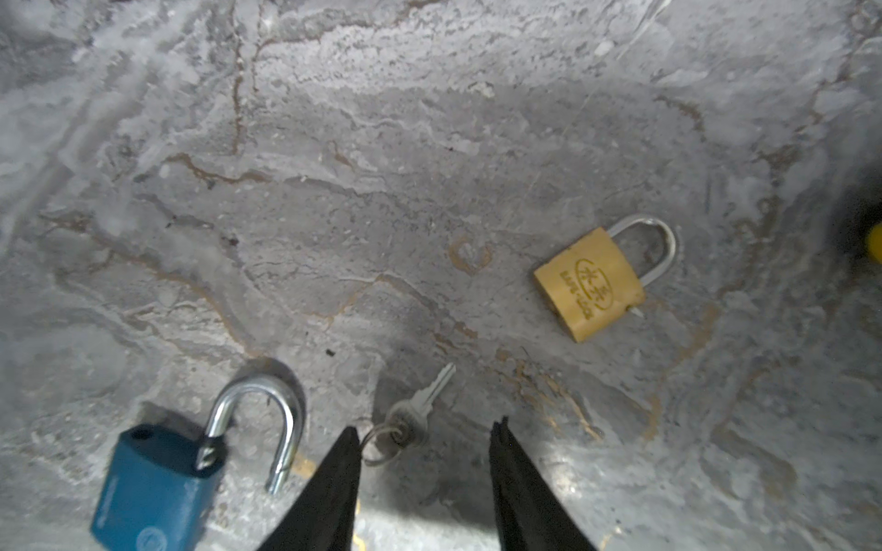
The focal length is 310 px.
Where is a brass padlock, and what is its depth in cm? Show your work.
Location: (589, 281)
Edges: (588, 234), (636, 305)
Size in pixels = sqrt((636 - 588)^2 + (305 - 234)^2) = 86 px
Physical size ≈ 2.4 cm
Depth = focal length * physical size / size in pixels = 310 * 2.4 / 86 = 8.7 cm
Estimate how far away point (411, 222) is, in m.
0.11
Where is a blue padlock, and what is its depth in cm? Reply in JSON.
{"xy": [153, 487], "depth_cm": 10.5}
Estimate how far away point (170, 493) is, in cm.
10.5
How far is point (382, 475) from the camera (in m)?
0.11
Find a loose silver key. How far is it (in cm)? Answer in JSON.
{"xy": [423, 401], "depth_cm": 10.7}
